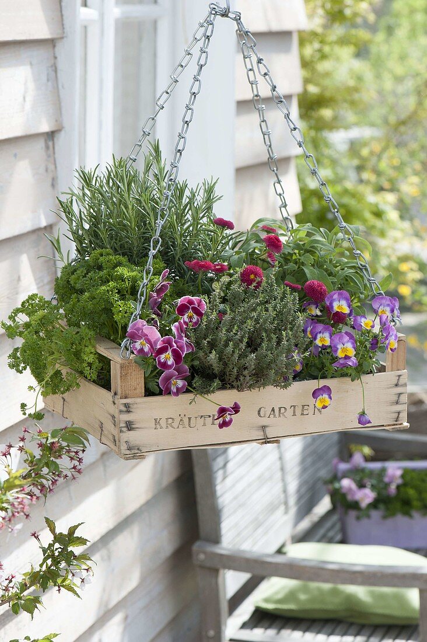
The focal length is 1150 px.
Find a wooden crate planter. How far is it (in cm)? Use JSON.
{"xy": [252, 422], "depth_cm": 176.1}
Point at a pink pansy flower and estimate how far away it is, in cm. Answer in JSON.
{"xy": [143, 338], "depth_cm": 163.1}
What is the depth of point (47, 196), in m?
2.040
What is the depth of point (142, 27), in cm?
242.7
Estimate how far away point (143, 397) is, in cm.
167.6
